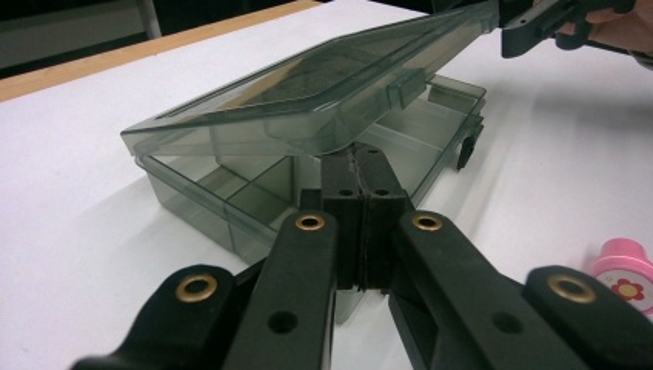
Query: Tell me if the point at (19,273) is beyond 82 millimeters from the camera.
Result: yes
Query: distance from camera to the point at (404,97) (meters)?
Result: 0.127
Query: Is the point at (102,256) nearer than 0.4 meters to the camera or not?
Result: yes
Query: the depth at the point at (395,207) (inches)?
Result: 3.2
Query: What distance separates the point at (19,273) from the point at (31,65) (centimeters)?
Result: 163.6
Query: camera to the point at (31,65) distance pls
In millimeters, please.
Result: 1321
